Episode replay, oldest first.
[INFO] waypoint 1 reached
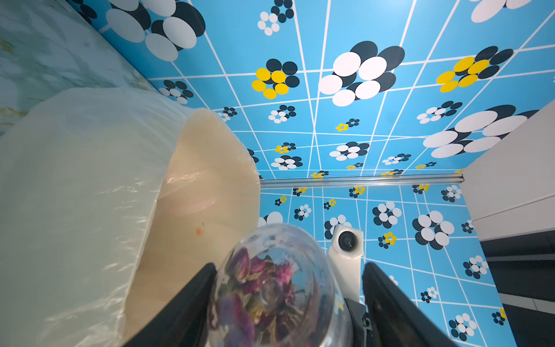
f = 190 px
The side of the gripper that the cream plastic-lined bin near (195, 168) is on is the left.
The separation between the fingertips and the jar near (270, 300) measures 22 mm.
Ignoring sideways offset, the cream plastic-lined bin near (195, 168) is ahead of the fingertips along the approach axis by 171 mm.
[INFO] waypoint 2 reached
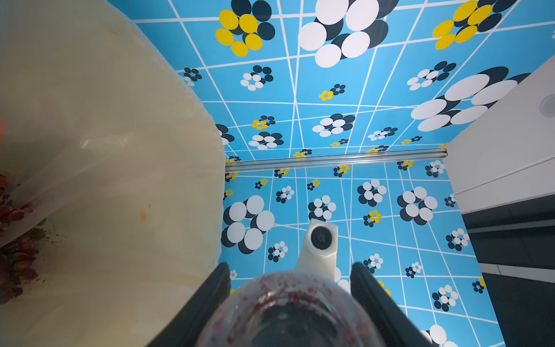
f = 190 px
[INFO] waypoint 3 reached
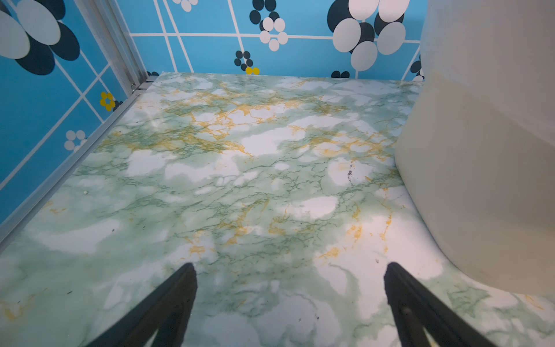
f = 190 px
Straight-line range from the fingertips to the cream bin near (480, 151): 150 mm.
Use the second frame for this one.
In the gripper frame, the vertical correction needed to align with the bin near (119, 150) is 4 mm up.
